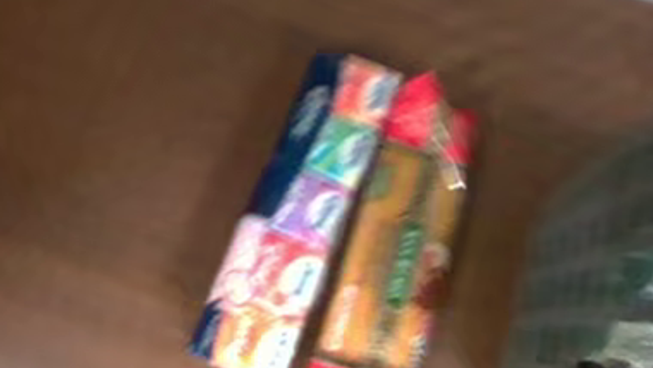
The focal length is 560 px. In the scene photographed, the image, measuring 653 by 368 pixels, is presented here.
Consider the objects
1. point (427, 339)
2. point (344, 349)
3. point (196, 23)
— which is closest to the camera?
point (344, 349)

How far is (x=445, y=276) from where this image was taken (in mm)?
486

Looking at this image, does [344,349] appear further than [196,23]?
No

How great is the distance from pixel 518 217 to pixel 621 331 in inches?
6.12

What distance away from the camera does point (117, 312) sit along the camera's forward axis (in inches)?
17.92

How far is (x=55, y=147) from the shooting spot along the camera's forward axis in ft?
1.581

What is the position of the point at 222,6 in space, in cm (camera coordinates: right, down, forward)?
(-9.9, -16.8, 52.7)

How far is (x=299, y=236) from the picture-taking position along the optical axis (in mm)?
424

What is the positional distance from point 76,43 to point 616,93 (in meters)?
0.504

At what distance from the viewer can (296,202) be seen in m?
0.429

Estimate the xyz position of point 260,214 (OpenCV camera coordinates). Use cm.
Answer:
(-5.1, 2.3, 42.8)

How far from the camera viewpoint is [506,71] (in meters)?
0.535

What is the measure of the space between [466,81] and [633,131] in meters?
0.160

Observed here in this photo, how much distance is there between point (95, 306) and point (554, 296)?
36.8 cm

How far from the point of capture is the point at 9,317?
44.6 centimetres

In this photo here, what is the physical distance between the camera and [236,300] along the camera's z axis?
1.338ft

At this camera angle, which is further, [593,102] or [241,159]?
[593,102]

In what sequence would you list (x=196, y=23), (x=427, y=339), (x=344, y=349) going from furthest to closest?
(x=196, y=23) → (x=427, y=339) → (x=344, y=349)

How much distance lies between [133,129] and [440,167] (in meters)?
0.270

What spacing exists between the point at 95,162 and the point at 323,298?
0.233 metres

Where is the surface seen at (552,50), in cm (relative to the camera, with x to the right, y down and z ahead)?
(21.3, -12.6, 54.4)

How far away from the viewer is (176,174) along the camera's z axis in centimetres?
48.6

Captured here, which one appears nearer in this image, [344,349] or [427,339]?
[344,349]
